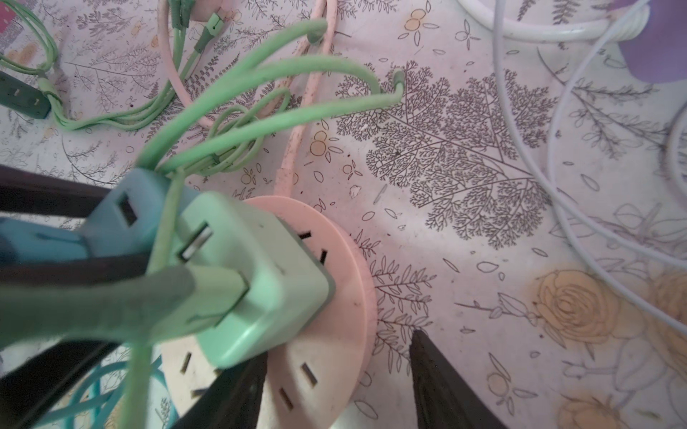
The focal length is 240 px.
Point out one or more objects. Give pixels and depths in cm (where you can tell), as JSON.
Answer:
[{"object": "mint green plug", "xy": [260, 282]}, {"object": "round pink socket", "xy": [345, 282], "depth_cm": 9.4}, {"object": "blue plug", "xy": [126, 212], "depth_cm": 6.7}]

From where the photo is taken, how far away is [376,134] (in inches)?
5.60

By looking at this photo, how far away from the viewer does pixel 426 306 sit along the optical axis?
0.113 meters

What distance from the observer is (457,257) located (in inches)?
4.50

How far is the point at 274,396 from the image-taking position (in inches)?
3.70

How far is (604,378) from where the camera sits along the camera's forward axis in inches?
3.57

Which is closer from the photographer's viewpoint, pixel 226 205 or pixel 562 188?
pixel 226 205

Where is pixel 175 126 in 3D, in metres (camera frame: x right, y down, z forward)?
(-0.045, -0.021, 0.066)

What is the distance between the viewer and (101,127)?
0.724ft

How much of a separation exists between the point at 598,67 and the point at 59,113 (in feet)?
1.363

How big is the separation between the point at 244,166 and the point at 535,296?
17.0 centimetres

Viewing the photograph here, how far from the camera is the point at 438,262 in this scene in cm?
11.6

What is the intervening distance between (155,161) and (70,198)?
27 millimetres

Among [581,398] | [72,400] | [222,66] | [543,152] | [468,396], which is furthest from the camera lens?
[222,66]

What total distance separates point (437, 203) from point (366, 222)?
0.037 meters

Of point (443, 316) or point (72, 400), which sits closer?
point (443, 316)

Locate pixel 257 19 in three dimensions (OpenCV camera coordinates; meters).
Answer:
(-0.068, -0.144, 0.199)

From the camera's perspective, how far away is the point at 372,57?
0.157m
